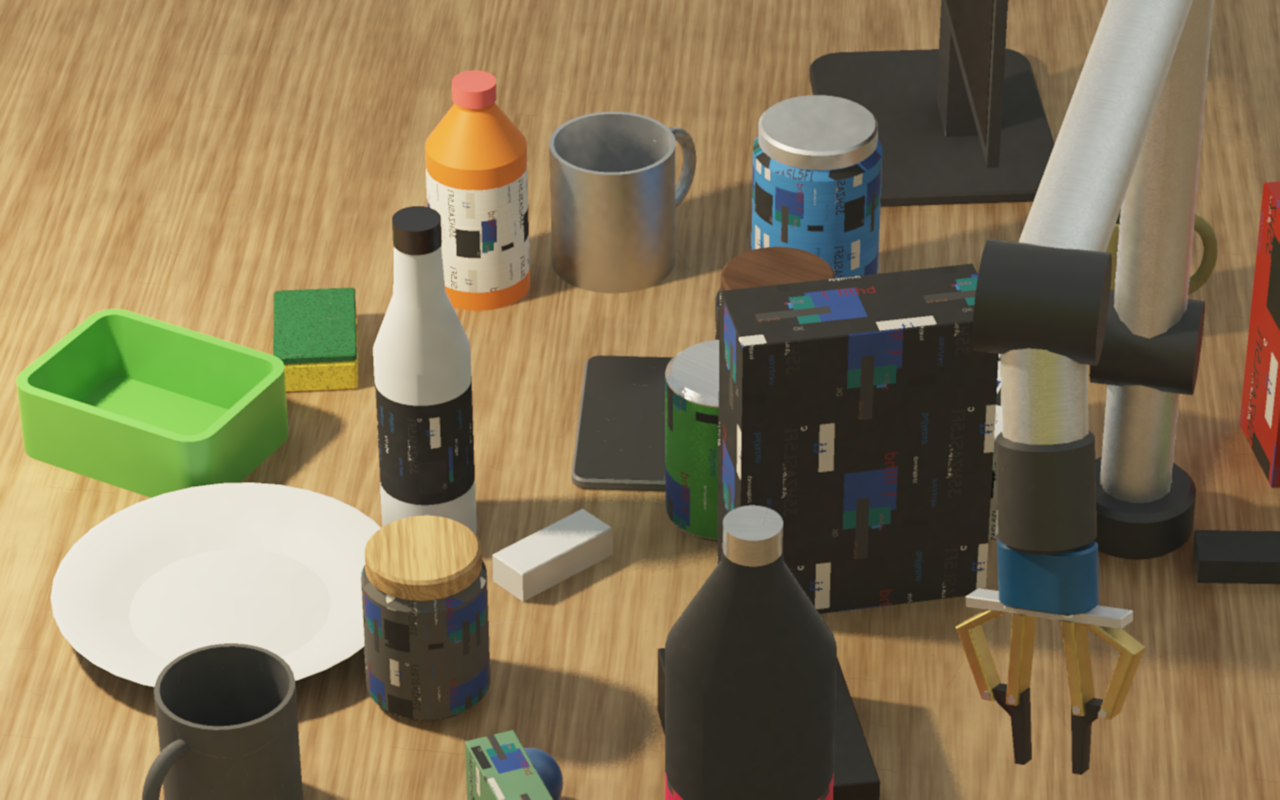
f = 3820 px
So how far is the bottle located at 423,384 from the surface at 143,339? 0.29 m
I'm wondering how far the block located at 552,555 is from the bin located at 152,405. 0.34 m
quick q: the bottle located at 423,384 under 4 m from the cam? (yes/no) yes
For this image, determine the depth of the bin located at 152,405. 2.55 m
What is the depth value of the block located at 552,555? 2.38 m
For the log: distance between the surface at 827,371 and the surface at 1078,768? 0.34 m
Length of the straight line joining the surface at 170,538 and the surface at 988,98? 0.61 m
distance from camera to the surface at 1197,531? 2.40 m
